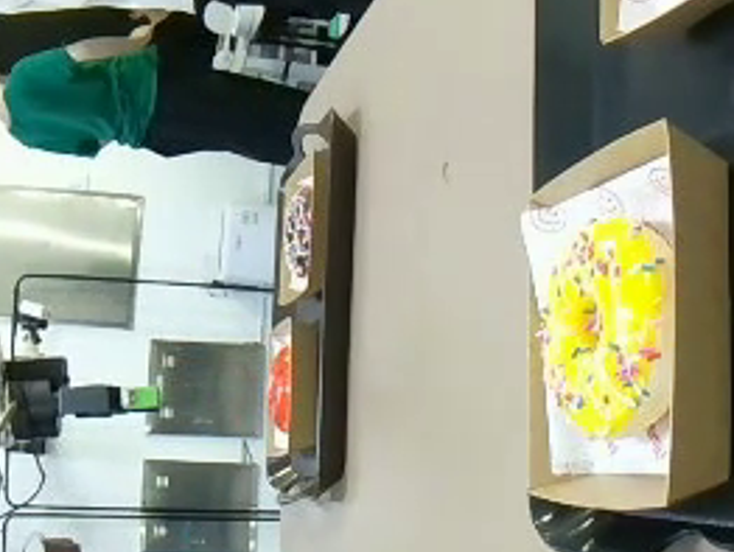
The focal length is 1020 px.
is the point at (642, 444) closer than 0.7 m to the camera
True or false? True
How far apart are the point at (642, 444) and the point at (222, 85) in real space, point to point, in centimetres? They're about 289.8 cm apart.
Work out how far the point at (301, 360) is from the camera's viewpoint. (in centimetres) It's about 100.4 cm away.
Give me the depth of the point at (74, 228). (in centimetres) The point at (74, 228) sits about 446.0 cm away.
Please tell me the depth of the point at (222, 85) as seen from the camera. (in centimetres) Approximately 313.0 cm.
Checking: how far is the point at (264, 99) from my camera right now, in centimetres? Approximately 320.6 cm.
